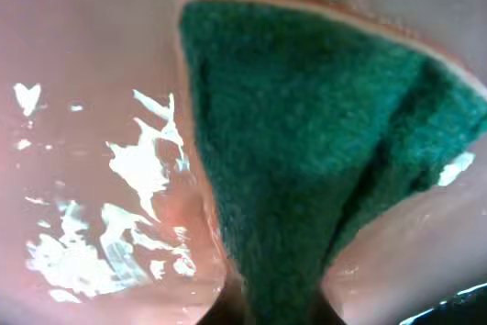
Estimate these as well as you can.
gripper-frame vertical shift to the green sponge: 2 in up
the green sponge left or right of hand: right
